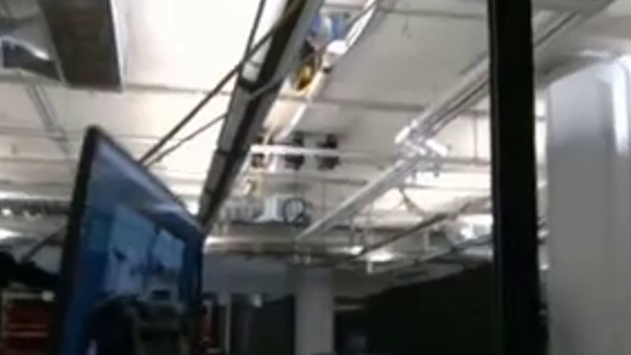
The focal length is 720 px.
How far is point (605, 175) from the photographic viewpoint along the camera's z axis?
3661 mm

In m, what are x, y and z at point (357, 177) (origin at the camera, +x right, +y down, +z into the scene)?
(0.292, 0.012, 5.159)

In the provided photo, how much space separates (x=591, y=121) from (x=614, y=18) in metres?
0.499

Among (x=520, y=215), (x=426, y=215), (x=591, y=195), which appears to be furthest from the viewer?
(x=426, y=215)

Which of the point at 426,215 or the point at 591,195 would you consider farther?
the point at 426,215

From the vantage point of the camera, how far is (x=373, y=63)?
4031 millimetres

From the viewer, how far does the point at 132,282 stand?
109.3 centimetres

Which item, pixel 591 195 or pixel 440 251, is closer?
pixel 591 195

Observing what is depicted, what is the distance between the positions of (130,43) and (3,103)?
3.932ft

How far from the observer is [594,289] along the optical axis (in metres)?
3.561

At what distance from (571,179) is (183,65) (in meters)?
2.164

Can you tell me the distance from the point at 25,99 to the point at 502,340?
170.47 inches

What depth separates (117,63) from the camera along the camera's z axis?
11.682 feet

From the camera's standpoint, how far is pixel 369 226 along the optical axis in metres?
5.262

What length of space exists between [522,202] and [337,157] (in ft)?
14.259

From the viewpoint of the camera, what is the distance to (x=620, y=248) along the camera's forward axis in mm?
3517

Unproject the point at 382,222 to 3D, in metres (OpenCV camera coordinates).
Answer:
(0.476, 0.333, 5.255)

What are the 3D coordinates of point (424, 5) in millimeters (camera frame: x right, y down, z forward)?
(510, -799, 3551)

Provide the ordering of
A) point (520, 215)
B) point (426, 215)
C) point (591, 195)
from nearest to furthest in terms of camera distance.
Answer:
point (520, 215) < point (591, 195) < point (426, 215)

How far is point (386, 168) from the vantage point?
5.122 meters

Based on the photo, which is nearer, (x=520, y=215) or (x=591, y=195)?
(x=520, y=215)

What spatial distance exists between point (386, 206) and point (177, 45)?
2.106m

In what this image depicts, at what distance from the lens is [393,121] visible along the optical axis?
467.1 centimetres
